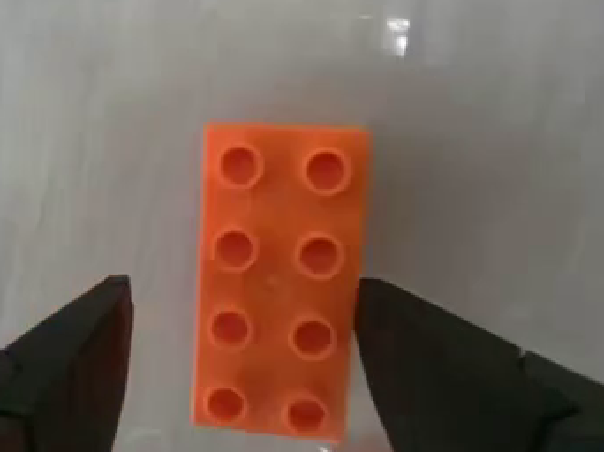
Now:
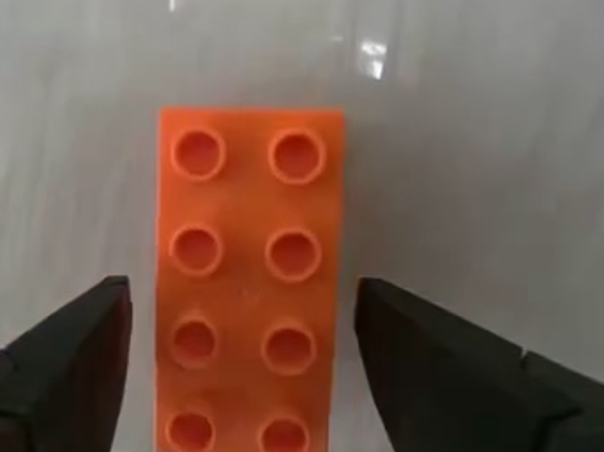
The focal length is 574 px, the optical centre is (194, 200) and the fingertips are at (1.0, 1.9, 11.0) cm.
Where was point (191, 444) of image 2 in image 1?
[226, 414]
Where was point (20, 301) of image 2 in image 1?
[66, 286]
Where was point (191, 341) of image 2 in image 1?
[227, 328]
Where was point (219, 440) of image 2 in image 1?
[250, 414]
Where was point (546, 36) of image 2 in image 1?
[551, 30]
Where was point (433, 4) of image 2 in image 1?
[448, 0]
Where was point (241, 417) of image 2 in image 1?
[269, 395]
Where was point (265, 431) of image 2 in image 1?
[290, 408]
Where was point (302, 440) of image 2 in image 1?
[322, 417]
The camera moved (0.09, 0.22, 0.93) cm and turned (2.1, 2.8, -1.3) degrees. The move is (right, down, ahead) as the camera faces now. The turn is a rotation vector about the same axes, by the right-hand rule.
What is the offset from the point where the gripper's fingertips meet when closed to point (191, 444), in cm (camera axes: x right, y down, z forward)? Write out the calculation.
Same point in image 1: (226, 414)
Lens distortion: small
Without the rotation = (226, 414) rotated by (-2.1, -2.8, 1.3) degrees = (193, 438)
Parallax in y = 438 - 444 = -6 px, too small to triangulate
Estimated depth ~ 9.2 cm
Right of the camera = (x - centre x) * depth / focal length = (191 - 194) * 9.2 / 574 = 0.0 cm
Down from the camera = (y - centre y) * depth / focal length = (444 - 200) * 9.2 / 574 = 3.9 cm
From the fingertips = (right, down, depth) - fingertips = (0.0, 3.9, 9.2) - (1.0, 1.9, 11.0) = (-1.0, 2.0, -1.8) cm
Would closing now pinch that exact spot? maybe
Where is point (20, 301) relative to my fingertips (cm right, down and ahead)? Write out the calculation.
Same point in image 1: (66, 286)
Lens distortion: small, but the shift is too small to rely on once the turn is undone
Estimated depth ~ 12.2 cm
Right of the camera = (x - centre x) * depth / focal length = (20 - 194) * 12.2 / 574 = -3.7 cm
Down from the camera = (y - centre y) * depth / focal length = (301 - 200) * 12.2 / 574 = 2.1 cm
From the fingertips = (right, down, depth) - fingertips = (-3.7, 2.1, 12.2) - (1.0, 1.9, 11.0) = (-4.7, 0.2, 1.2) cm
Would closing now pinch that exact spot? maybe
